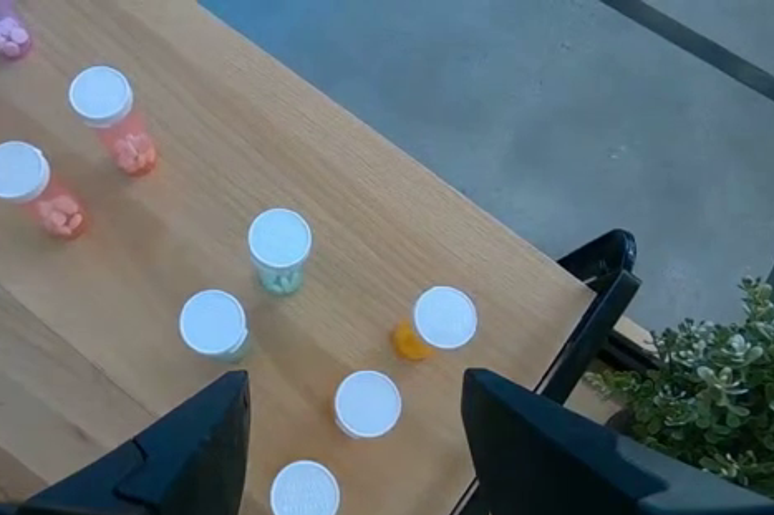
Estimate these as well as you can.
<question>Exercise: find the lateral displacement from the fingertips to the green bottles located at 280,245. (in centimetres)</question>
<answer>2.4 centimetres left to line up with the green bottles located at 280,245.</answer>
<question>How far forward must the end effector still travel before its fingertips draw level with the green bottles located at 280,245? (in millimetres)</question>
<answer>Something like 122 millimetres.</answer>
